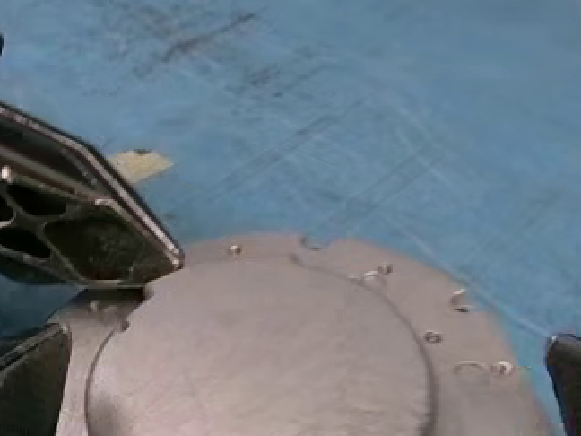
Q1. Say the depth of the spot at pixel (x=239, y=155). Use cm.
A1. 24.0 cm

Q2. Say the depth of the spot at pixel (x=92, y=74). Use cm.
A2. 28.2 cm

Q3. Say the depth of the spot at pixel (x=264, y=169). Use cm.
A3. 23.4 cm

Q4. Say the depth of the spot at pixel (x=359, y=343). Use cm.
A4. 11.9 cm

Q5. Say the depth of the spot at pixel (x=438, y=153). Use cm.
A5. 24.1 cm

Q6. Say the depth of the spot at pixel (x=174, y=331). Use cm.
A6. 12.0 cm

